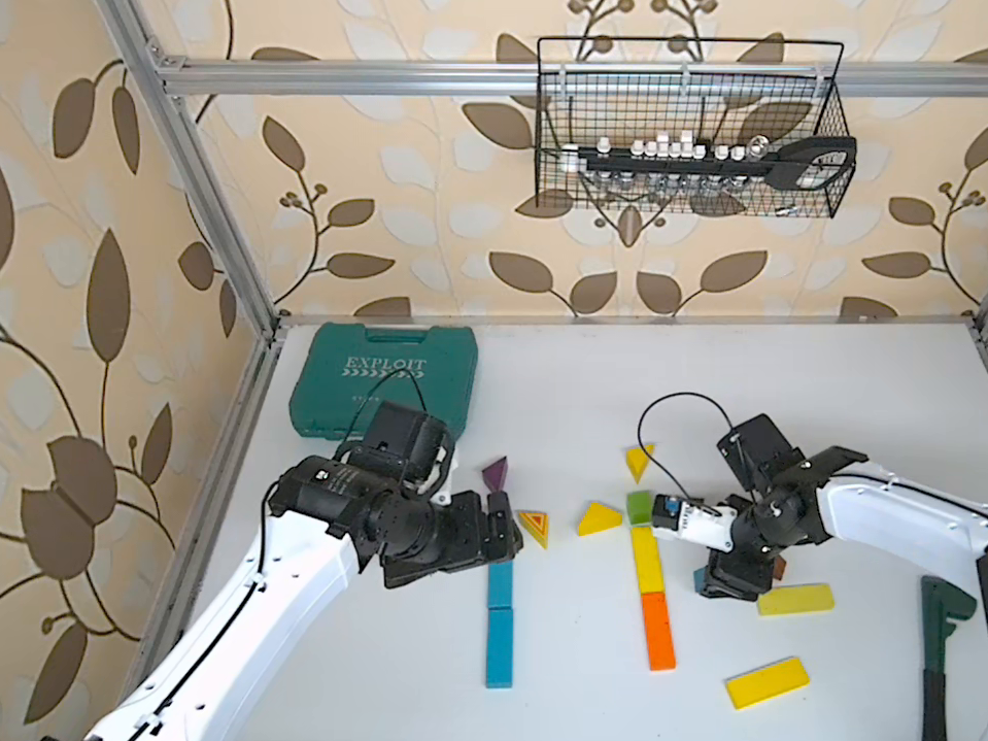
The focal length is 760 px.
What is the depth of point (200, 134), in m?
1.018
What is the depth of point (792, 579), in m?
0.952
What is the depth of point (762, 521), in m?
0.777
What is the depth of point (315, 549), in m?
0.506
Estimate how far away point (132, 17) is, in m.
0.877
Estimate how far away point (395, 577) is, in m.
0.709
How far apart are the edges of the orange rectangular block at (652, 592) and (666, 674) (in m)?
0.094
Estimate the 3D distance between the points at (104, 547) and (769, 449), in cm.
75.7
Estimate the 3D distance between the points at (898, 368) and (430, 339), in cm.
73.9
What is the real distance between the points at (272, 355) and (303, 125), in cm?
37.2
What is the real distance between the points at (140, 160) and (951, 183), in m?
1.077
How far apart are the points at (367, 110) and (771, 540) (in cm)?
73.7
